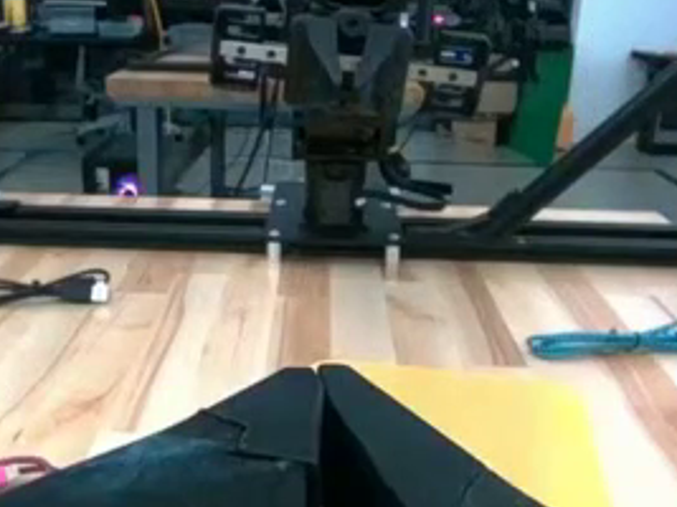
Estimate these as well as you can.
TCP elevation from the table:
19.8 centimeters
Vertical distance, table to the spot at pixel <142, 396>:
0.0 centimeters
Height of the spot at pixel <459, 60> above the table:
19.0 centimeters
